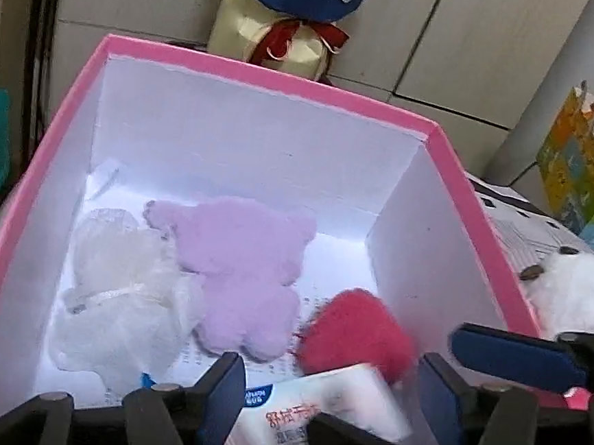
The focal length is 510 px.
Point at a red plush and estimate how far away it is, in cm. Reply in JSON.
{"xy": [353, 330], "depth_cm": 26.7}
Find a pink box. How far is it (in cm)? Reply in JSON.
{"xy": [151, 119], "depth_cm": 28.1}
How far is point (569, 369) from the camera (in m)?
0.164
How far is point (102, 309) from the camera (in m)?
0.215
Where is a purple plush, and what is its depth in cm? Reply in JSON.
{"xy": [246, 249], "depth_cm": 28.1}
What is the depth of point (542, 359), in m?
0.172
